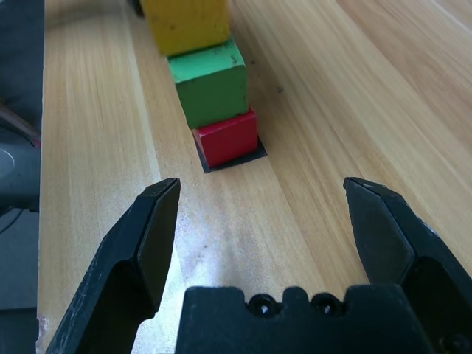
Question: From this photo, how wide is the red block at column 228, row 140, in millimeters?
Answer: 40 mm

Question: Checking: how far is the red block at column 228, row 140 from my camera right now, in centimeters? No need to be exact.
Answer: 19 cm

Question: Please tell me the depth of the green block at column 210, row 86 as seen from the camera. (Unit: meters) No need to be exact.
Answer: 0.16 m

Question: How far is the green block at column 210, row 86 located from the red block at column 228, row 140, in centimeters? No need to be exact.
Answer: 4 cm

